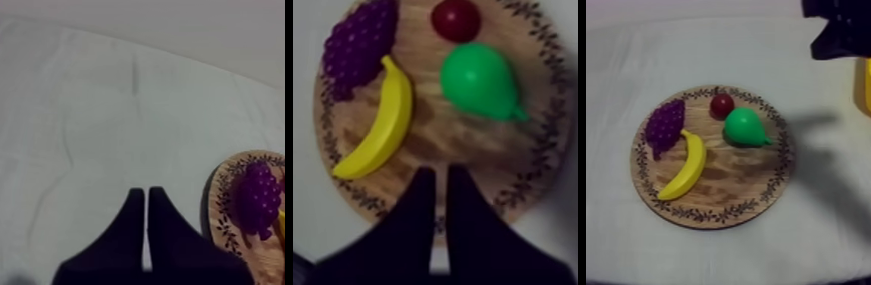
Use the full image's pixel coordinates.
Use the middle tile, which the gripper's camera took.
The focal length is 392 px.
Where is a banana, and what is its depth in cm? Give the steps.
Location: (379, 121)
Edges: (357, 178), (404, 73)
Size in pixels = √((404 - 357)² + (178 - 73)²) = 115 px
Physical size ≈ 12.4 cm
Distance = focal length × physical size / size in pixels = 392 × 12.4 / 115 = 42.3 cm
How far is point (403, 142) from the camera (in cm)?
42.2
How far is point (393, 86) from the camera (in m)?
0.400
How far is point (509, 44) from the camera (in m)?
0.380
